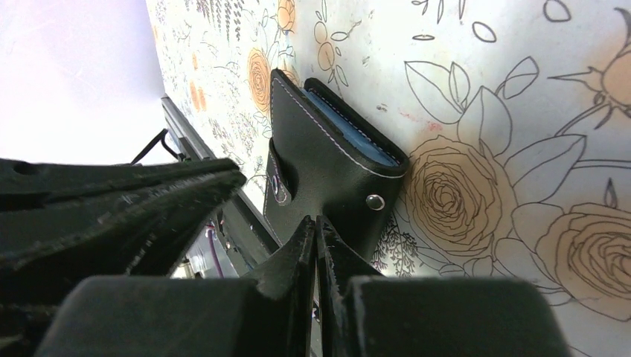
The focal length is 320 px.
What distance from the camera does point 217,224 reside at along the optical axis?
0.423 metres

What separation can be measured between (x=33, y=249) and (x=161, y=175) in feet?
0.166

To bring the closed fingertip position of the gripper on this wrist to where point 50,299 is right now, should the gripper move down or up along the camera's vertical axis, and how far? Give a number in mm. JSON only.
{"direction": "down", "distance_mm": 24}

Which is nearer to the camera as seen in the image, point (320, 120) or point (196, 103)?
point (320, 120)

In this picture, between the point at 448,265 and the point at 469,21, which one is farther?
the point at 448,265

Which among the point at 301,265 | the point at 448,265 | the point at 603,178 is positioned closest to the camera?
the point at 603,178

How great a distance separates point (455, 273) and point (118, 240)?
12.8 cm

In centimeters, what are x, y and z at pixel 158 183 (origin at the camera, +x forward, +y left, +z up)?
(13.7, 6.8, 0.0)

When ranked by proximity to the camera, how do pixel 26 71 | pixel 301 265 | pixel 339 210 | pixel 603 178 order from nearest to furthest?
pixel 603 178
pixel 301 265
pixel 339 210
pixel 26 71

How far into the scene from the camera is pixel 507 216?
0.279 feet

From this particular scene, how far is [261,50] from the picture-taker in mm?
189

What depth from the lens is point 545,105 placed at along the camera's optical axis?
0.071 m

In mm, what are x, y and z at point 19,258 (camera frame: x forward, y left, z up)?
(97, 91, -23)

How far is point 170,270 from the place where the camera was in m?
0.157

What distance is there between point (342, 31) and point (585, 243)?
3.99 inches

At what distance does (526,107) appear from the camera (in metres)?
0.074

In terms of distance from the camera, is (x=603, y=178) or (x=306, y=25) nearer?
(x=603, y=178)

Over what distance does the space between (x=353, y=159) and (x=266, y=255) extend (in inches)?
8.04

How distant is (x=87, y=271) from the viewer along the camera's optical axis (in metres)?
0.128

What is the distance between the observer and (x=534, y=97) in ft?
0.236

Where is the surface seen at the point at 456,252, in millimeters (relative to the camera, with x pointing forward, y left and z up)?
(103, -44, -23)

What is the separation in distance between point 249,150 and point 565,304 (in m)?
0.219

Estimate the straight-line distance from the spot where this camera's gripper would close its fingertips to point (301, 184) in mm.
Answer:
19

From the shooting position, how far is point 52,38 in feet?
1.803

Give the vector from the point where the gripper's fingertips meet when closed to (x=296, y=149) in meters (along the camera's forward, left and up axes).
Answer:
(-0.001, 0.009, 0.034)

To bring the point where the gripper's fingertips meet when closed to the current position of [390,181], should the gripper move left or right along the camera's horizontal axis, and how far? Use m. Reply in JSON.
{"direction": "right", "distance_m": 0.025}

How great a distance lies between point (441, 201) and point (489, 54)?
0.147 feet
